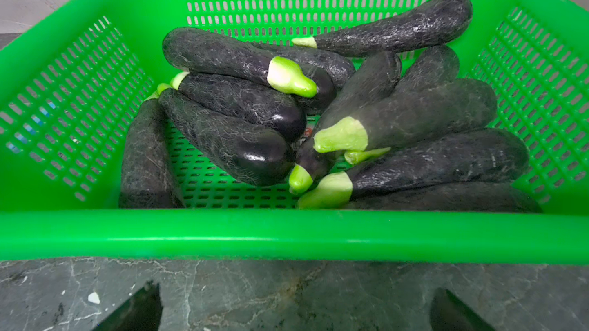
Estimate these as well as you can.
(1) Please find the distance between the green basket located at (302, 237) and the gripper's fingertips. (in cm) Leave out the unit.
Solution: 2.3
